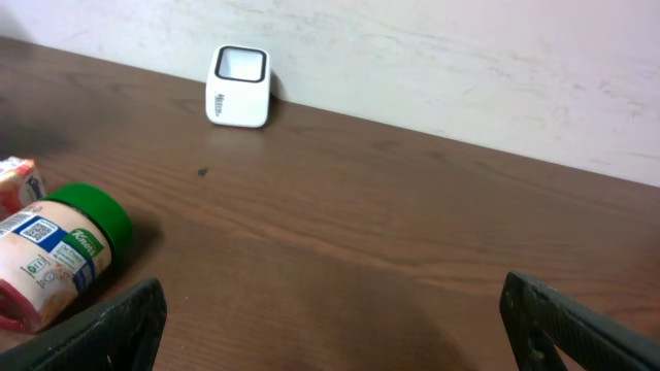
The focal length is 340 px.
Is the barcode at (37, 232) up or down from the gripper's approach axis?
down
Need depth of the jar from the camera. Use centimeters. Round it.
21
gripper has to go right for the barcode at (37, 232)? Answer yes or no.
no
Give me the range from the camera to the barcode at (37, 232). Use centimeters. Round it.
20
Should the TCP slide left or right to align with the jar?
left
